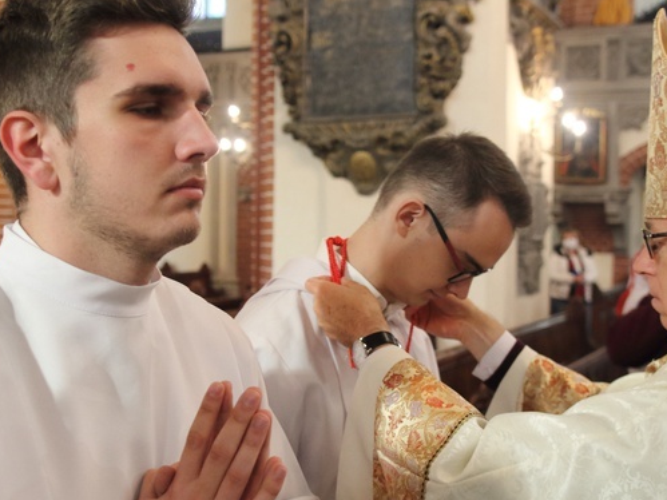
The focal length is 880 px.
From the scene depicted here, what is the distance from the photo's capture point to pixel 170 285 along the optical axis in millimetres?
1688

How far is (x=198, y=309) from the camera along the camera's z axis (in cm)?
167

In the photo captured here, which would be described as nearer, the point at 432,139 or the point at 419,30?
the point at 432,139

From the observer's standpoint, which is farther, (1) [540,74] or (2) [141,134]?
(1) [540,74]

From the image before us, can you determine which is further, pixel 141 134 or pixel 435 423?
pixel 435 423

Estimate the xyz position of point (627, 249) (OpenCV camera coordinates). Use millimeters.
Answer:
(4731, -12, 14020)

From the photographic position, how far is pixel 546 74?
734 cm

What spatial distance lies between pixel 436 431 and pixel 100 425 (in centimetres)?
79

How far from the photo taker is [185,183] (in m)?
1.32

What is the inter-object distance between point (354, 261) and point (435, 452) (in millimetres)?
688

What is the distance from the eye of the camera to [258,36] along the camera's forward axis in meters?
7.04

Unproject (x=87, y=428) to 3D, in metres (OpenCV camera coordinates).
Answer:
(-0.35, 0.25, 1.27)

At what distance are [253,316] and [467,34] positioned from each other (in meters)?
4.36

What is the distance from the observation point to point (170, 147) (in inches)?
51.9

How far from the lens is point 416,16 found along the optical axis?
6140 millimetres

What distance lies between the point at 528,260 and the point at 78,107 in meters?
6.07

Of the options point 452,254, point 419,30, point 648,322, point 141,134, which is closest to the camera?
point 141,134

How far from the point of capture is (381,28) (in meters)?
6.26

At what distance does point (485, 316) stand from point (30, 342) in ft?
5.73

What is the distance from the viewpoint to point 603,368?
5.90 meters

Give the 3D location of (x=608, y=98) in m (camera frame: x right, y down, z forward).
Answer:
(4.18, -2.30, 13.27)

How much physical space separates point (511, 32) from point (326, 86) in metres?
1.38

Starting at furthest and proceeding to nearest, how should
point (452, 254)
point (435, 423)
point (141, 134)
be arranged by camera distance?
point (452, 254), point (435, 423), point (141, 134)
